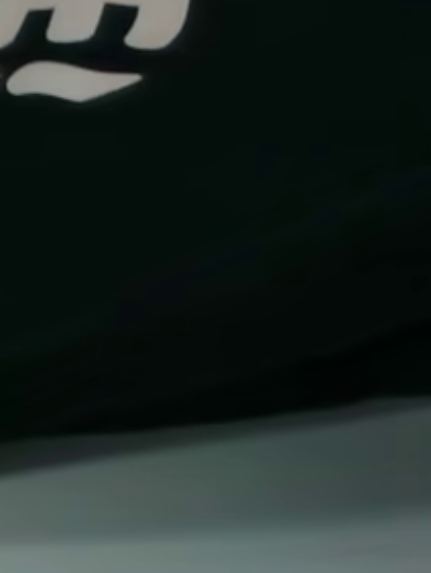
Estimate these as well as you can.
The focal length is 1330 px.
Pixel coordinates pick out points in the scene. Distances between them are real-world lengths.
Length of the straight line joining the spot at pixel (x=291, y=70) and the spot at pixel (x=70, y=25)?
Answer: 64 mm
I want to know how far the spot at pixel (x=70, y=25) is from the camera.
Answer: 320 mm
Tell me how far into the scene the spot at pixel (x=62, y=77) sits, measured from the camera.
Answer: 302 mm
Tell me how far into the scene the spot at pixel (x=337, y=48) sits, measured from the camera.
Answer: 285 mm
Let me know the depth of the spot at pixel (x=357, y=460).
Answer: 221 mm
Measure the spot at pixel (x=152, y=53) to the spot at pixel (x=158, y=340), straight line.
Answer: 105 mm
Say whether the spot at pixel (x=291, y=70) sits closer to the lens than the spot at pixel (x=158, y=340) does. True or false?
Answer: false
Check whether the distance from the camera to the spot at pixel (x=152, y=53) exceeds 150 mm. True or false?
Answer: true
